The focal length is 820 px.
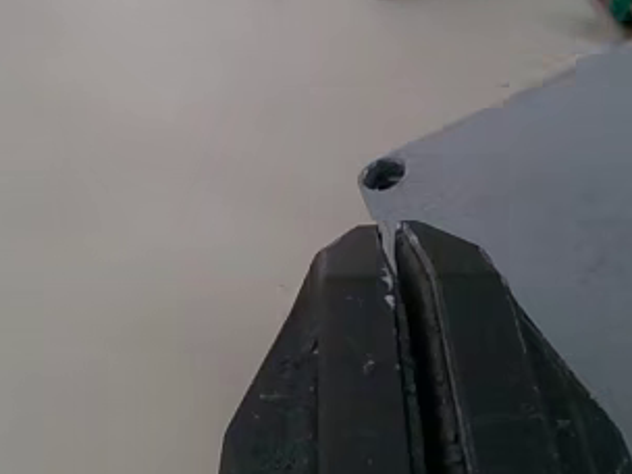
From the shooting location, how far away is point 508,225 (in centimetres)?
12.3

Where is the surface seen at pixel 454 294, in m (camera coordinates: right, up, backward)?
(0.013, -0.005, -0.077)

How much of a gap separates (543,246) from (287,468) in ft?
0.221

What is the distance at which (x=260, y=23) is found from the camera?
0.241 meters

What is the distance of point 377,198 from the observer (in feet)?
0.451

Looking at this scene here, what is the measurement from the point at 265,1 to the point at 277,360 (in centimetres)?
19.3

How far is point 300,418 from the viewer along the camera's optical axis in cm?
6.6

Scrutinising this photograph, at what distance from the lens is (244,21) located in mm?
242

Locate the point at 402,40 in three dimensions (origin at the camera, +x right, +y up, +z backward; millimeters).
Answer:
(26, 58, -240)

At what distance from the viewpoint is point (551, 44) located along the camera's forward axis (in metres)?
0.240

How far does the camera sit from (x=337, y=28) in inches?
9.51

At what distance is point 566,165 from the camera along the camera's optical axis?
0.123 meters

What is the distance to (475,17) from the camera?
0.245 meters

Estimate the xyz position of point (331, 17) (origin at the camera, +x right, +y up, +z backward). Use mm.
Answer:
(5, 66, -244)
